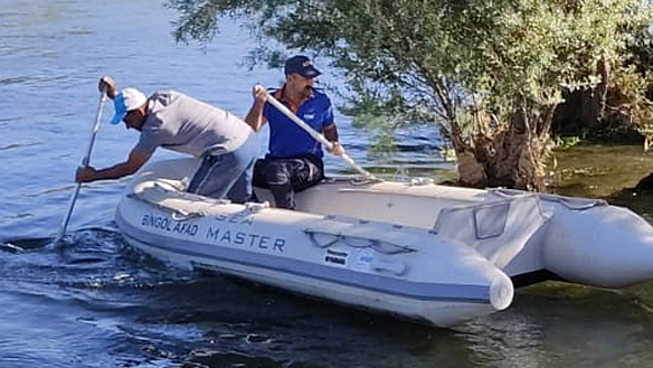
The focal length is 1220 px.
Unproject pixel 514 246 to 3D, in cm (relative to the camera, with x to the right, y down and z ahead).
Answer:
(126, 42, 817)

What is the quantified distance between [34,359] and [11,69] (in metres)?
12.1

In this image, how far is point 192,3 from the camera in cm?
1130

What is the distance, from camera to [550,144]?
11.7 metres

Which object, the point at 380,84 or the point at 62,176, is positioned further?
the point at 62,176

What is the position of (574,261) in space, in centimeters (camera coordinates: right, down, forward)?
(166, 52, 821)

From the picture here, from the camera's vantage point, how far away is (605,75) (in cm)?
1254

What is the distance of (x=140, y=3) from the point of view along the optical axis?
27.0 meters

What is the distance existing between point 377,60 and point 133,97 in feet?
8.54

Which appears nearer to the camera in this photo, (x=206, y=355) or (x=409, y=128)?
(x=206, y=355)

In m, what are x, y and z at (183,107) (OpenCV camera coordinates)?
(-1.06, -0.57, 9.13)

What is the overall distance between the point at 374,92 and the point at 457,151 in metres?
1.25

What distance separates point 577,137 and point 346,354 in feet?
23.9

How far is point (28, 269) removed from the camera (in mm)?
9617

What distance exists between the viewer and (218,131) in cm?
922

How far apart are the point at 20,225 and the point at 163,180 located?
1855 millimetres

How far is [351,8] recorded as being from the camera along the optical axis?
399 inches

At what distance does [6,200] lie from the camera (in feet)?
38.7

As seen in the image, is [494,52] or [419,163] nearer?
[494,52]

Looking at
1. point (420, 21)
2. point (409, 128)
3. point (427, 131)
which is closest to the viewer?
point (420, 21)

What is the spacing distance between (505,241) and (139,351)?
98.6 inches

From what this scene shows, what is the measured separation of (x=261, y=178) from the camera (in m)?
9.60

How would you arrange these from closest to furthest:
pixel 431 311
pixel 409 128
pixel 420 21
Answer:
pixel 431 311 → pixel 420 21 → pixel 409 128
